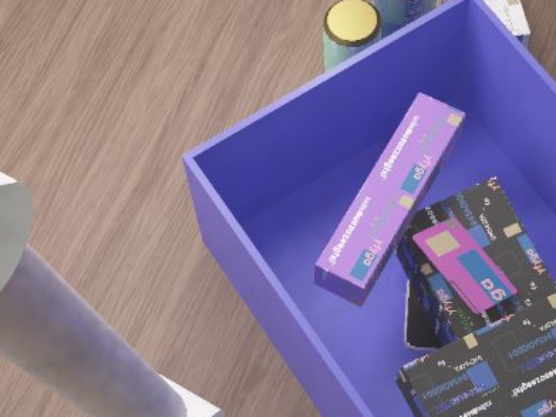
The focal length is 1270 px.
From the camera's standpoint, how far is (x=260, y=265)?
3.376 feet

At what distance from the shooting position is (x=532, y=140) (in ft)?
3.86

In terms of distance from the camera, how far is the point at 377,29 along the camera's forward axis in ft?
3.84

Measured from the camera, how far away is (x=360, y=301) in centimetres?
105.9

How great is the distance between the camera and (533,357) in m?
1.01

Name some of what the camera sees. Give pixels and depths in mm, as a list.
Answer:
- card (464, 265): 1074 mm

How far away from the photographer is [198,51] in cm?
132.6

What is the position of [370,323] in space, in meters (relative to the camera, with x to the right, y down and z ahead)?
(0.086, 0.107, 1.180)

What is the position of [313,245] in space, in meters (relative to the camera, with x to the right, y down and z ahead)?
(0.034, 0.035, 1.218)

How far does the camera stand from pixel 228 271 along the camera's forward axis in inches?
46.69

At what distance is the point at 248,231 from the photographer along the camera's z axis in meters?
1.23
